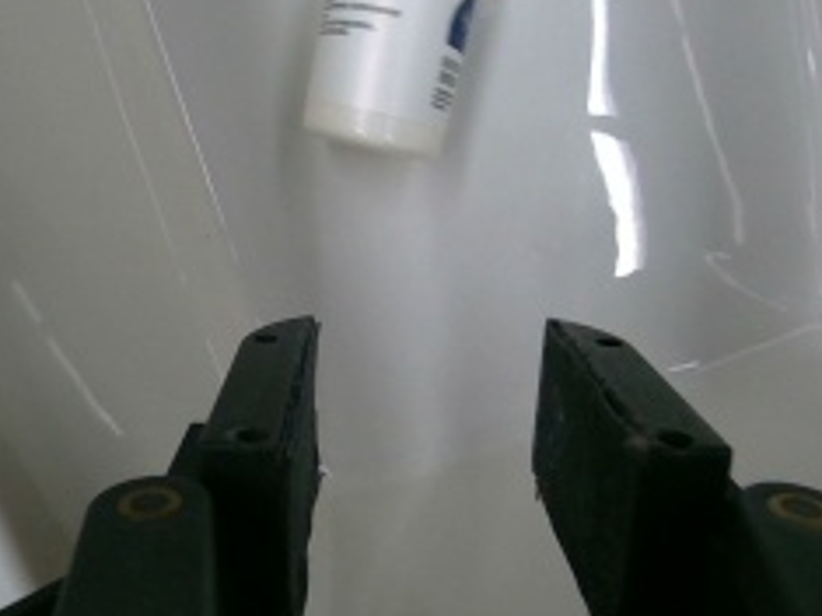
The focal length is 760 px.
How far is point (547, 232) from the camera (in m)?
0.20
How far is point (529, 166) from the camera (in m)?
0.19
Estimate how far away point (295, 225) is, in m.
0.19
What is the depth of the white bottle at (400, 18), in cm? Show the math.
True size ≈ 3.4 cm
Edge pixels: (328, 1), (467, 35)
Apparent size = sqrt((467 - 328)^2 + (35 - 1)^2) = 143 px
Distance from the camera = focal length * true size / apparent size = 760 * 3.4 / 143 = 18.1 cm
